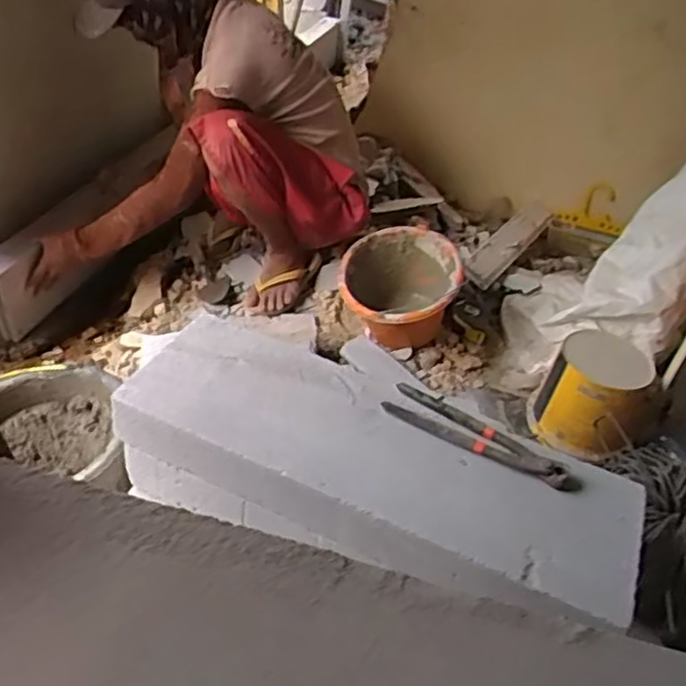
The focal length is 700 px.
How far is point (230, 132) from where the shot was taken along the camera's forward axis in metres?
1.29

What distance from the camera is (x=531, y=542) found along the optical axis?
2.365ft

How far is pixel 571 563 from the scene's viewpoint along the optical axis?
70.8 centimetres

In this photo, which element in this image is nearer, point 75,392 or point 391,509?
point 391,509

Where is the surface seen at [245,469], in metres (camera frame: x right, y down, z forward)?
(-0.108, 0.140, 0.779)

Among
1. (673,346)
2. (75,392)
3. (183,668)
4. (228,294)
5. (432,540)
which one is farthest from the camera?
(228,294)

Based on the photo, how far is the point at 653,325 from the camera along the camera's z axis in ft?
4.70

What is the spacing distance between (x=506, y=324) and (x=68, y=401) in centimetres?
97.1

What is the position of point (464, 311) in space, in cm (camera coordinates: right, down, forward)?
(26.9, -6.9, 155.9)

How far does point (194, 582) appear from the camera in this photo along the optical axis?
15.85 inches

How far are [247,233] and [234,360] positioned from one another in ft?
3.04

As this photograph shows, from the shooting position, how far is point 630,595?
688 millimetres

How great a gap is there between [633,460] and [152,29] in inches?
46.03

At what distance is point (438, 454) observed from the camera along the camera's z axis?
31.66 inches

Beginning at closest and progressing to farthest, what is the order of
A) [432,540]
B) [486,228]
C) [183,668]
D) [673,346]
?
[183,668] < [432,540] < [673,346] < [486,228]

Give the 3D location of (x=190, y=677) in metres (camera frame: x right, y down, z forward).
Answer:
(-0.079, 0.173, 0.364)

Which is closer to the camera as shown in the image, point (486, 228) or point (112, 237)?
point (112, 237)

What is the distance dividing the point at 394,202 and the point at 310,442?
1146 millimetres

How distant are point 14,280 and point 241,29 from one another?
2.303 feet

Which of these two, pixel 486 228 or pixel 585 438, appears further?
pixel 486 228

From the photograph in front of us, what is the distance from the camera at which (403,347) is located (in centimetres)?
149.8

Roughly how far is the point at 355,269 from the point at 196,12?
58.5 cm

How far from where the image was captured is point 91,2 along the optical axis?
1.33 meters
